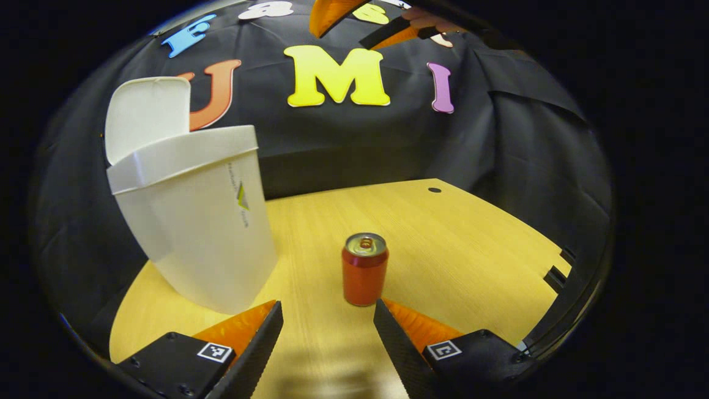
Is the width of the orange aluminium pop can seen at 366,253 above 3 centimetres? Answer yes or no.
yes
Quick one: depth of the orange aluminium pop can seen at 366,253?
0.229 metres
